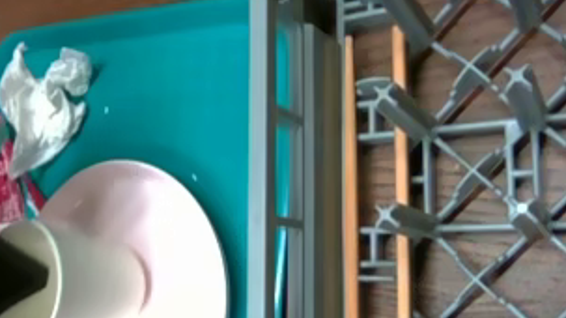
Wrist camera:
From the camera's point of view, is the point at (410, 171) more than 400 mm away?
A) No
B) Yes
A) No
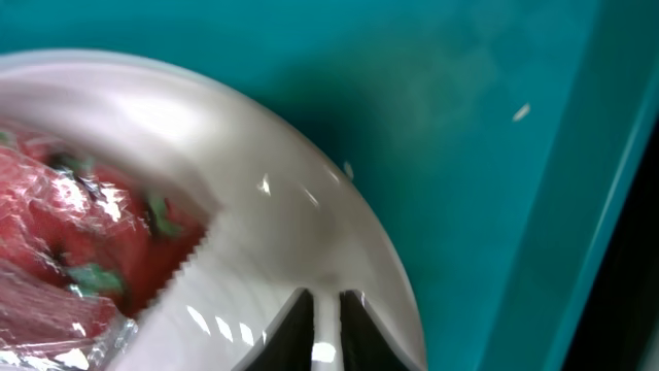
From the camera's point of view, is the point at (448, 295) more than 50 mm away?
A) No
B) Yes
B) Yes
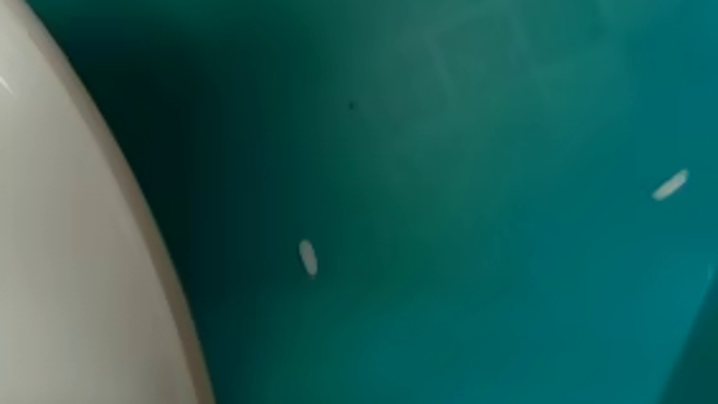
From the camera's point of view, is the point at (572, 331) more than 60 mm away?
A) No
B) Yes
B) Yes
